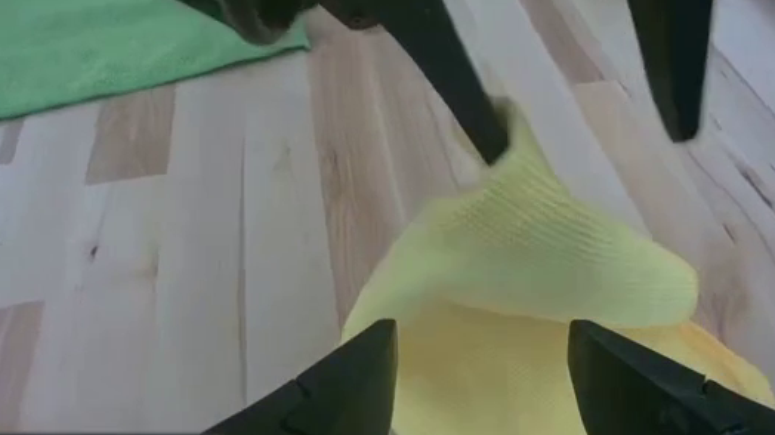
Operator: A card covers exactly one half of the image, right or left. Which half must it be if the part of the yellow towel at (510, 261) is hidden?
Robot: right
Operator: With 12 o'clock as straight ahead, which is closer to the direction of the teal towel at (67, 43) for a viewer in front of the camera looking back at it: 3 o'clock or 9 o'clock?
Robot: 3 o'clock
